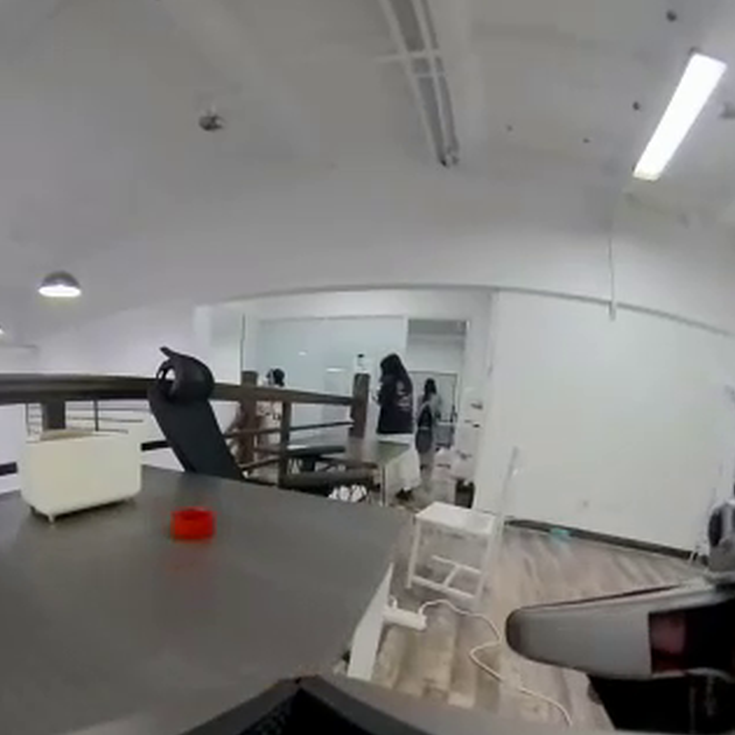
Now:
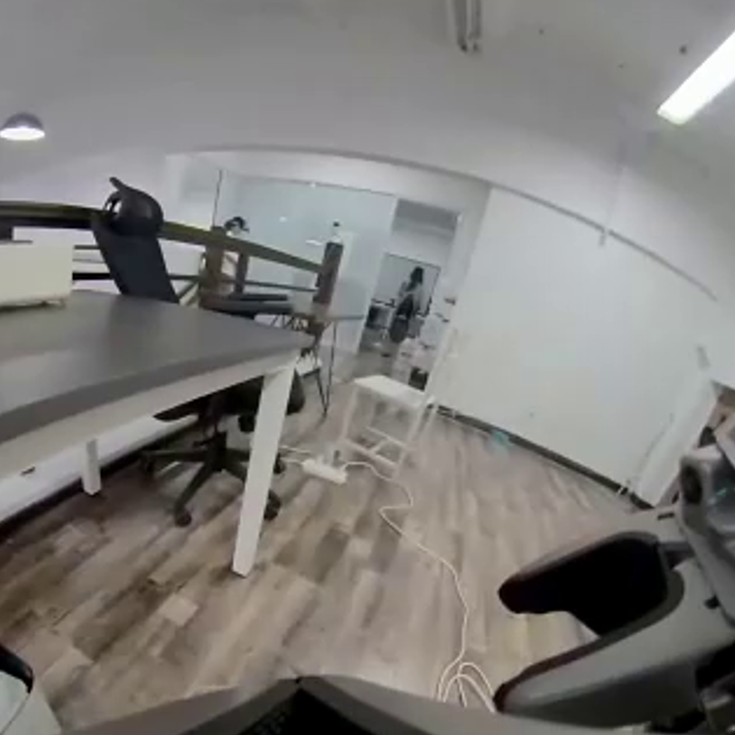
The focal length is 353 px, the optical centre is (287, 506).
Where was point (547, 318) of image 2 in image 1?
[579, 404]
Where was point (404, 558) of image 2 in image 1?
[509, 707]
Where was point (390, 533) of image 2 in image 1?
[488, 679]
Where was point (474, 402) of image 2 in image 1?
[526, 503]
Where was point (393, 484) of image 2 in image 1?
[474, 618]
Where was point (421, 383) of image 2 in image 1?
[469, 495]
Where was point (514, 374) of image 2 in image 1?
[559, 467]
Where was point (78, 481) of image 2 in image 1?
hidden
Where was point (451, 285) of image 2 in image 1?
[474, 391]
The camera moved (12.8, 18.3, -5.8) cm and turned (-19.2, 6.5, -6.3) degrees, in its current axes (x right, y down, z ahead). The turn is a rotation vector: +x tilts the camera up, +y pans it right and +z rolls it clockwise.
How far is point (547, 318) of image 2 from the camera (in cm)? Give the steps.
In image 1: (579, 404)
Lens distortion: too large to triangulate
Depth by eye ≈ 236.6 cm
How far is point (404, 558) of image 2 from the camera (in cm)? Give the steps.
In image 1: (509, 707)
Lens distortion: too large to triangulate
Depth by eye ≈ 133.9 cm
